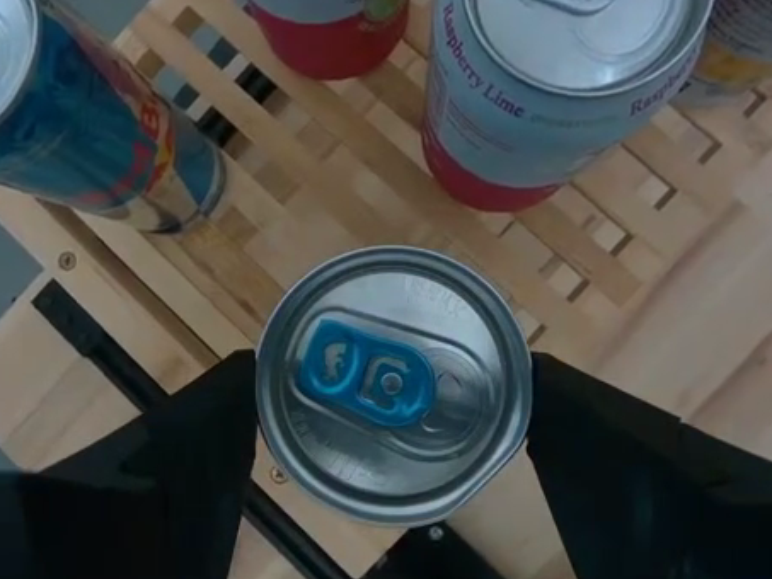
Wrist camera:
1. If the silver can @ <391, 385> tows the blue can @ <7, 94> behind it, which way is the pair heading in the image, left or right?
right
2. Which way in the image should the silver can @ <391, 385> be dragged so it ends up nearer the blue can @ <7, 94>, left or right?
left
